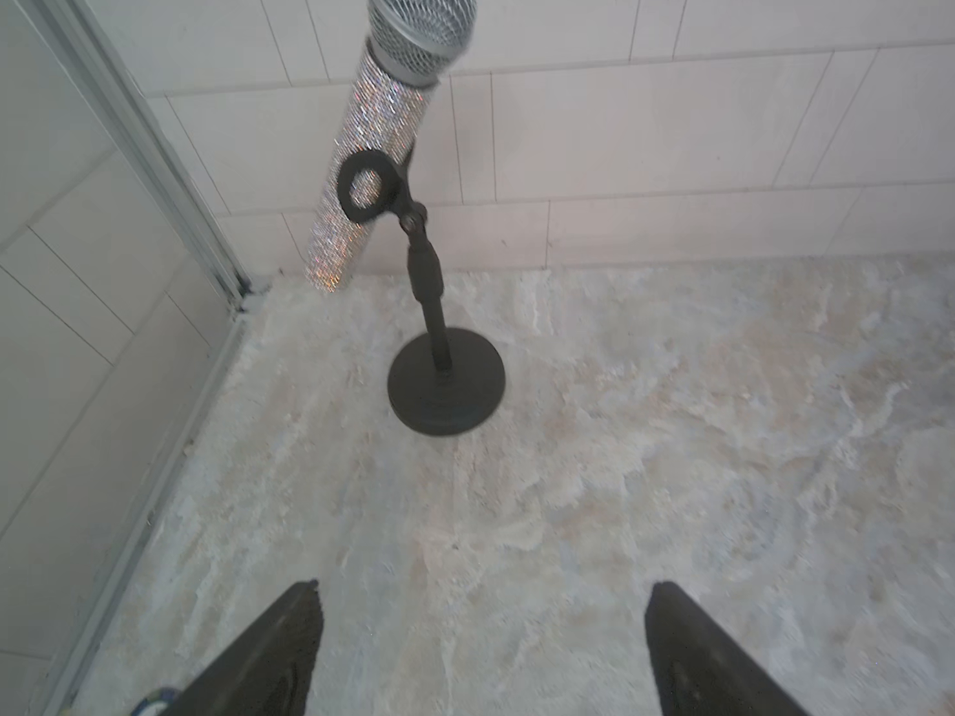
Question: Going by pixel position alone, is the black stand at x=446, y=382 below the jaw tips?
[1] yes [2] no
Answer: 2

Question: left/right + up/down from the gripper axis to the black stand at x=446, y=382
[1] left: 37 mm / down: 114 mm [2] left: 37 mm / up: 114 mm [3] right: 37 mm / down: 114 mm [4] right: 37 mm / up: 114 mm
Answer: 1

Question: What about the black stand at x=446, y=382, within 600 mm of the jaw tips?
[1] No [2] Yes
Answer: 2

